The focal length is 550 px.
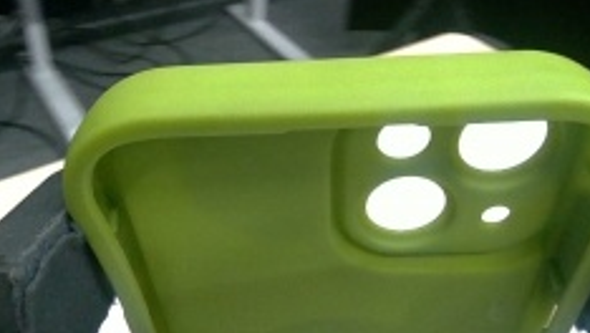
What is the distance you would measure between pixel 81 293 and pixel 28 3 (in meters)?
1.582

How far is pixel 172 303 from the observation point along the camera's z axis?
0.096 meters

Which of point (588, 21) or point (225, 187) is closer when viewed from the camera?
point (225, 187)

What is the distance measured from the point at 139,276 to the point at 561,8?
146.8cm

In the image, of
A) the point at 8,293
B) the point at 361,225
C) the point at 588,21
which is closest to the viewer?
the point at 8,293

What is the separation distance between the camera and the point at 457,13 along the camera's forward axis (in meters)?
1.614

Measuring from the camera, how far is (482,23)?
157.3 centimetres

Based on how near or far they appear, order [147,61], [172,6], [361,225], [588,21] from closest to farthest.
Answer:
1. [361,225]
2. [588,21]
3. [147,61]
4. [172,6]

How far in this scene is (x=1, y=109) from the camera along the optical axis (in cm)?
147.6

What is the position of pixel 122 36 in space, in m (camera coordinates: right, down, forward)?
(-0.579, -0.436, 1.817)

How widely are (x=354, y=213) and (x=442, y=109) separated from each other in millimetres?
26

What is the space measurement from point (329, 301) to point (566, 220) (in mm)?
41

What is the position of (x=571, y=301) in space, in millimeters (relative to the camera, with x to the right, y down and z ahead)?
(43, 21, 86)

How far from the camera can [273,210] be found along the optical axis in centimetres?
8.4

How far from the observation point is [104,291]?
8.7 cm

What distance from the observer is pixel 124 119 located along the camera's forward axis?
2.65 inches

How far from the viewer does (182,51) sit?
1788 mm

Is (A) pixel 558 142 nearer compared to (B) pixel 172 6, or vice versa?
(A) pixel 558 142

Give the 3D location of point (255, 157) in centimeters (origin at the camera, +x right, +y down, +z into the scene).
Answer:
(-0.6, -0.1, 7.9)

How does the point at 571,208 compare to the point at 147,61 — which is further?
the point at 147,61

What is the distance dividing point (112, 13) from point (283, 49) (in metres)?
0.639

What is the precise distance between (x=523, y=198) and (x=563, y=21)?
1439 mm

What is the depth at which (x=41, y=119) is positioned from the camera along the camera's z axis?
146.5cm
